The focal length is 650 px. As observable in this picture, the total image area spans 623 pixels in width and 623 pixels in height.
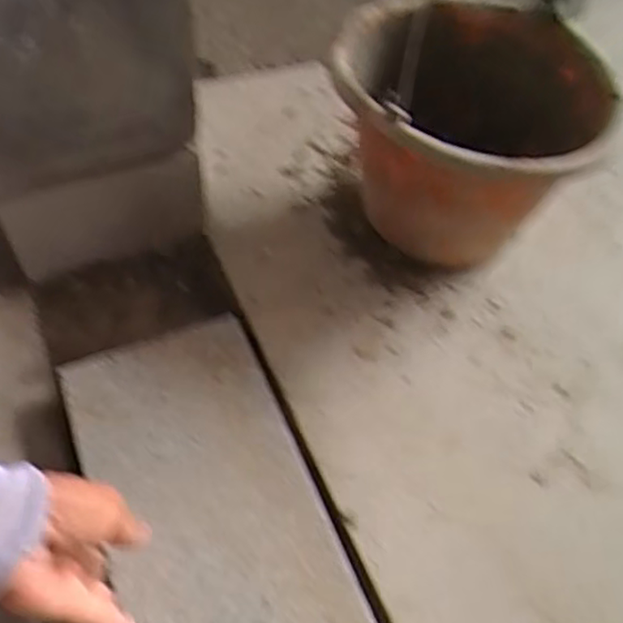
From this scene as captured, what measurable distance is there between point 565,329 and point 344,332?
208 millimetres

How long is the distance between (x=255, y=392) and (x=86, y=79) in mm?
263

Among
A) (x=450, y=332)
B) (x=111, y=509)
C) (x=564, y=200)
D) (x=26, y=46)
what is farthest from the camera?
(x=564, y=200)

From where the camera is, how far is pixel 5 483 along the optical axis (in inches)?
13.50

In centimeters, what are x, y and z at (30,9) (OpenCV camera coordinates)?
(-17.5, -18.9, 40.8)

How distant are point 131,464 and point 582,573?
34.0 cm

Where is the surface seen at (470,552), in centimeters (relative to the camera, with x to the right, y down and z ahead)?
(11.6, 17.7, 47.5)

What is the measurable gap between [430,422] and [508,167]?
8.28 inches

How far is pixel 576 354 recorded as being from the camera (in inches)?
23.00

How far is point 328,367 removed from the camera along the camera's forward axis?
0.557 m

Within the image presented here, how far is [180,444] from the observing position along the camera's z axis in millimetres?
497

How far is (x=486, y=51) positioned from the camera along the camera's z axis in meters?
0.634

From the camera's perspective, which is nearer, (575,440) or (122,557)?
(122,557)

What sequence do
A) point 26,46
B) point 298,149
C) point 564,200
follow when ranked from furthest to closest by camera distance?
1. point 298,149
2. point 564,200
3. point 26,46

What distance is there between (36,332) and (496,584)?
0.432 m

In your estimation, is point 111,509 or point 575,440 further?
point 575,440

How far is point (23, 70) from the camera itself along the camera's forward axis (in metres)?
0.439

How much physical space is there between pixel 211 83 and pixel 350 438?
1.621 ft

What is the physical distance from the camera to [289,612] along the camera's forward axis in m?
0.437

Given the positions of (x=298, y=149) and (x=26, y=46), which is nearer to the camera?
(x=26, y=46)

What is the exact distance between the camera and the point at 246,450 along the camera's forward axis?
0.496 m

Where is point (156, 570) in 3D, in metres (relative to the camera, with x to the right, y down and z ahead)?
(-0.105, 0.175, 0.443)

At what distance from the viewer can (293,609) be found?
0.438m
